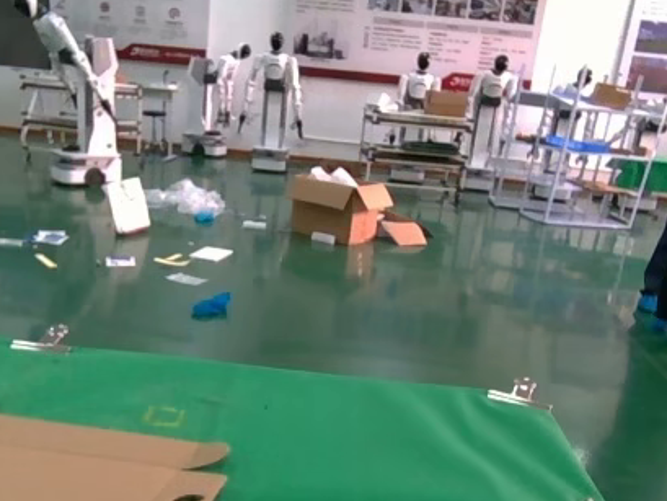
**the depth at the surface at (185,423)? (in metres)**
0.647 metres, roughly.

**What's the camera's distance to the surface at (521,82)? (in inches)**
Maybe 239.2 inches.

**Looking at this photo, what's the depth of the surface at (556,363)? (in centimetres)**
It's 296.1 centimetres away.

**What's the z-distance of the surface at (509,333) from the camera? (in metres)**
Close to 3.283 metres.

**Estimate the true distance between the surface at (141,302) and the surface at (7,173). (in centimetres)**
I'd say 299.6 centimetres.

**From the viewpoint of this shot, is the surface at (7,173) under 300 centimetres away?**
No

